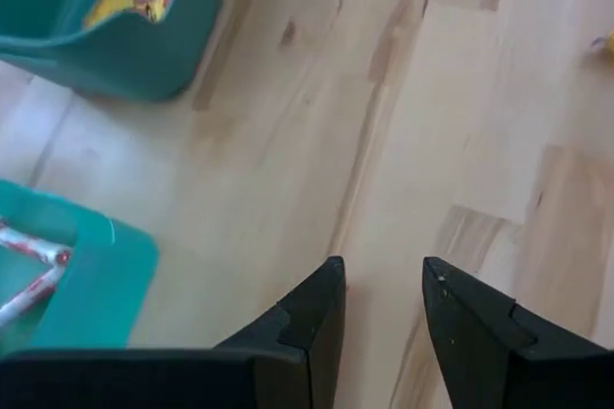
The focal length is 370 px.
- end effector move to the teal bin at (129, 58) (L/R, U/D, F/B): left: 128 millimetres / up: 64 millimetres / forward: 112 millimetres
